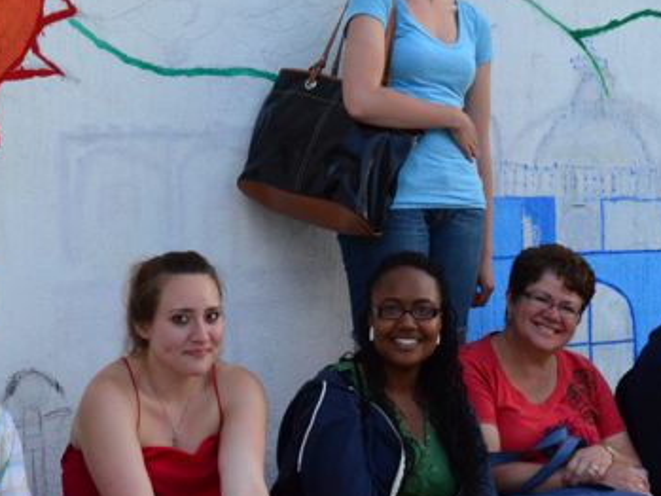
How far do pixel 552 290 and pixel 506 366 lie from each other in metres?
0.26

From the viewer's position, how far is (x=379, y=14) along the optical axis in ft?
16.2

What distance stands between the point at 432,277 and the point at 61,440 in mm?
1416

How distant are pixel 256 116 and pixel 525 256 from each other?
1.09 m

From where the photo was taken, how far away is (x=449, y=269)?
4952 millimetres

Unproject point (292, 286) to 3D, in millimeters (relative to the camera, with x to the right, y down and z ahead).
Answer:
(-127, 130, 5387)

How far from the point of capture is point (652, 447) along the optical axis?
472 cm

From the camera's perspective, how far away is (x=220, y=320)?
4107mm

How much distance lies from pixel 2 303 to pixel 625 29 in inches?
101

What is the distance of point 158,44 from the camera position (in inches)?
203

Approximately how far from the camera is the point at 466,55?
510cm

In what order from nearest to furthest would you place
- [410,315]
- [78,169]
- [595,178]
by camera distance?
1. [410,315]
2. [78,169]
3. [595,178]

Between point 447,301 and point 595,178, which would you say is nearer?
point 447,301

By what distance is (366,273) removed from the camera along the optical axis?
4993 mm

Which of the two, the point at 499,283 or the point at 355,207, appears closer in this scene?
the point at 355,207

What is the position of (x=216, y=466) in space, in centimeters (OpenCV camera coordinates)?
(-29, 55, 406)

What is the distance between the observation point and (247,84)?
5.29 m

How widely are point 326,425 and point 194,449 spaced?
344mm

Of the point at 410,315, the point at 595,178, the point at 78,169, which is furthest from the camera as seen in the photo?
the point at 595,178

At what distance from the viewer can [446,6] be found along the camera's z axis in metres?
5.16

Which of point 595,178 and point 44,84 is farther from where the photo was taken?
point 595,178

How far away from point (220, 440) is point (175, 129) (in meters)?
1.43

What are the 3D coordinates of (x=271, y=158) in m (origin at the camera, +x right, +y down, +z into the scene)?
(-0.19, -0.29, 5.07)
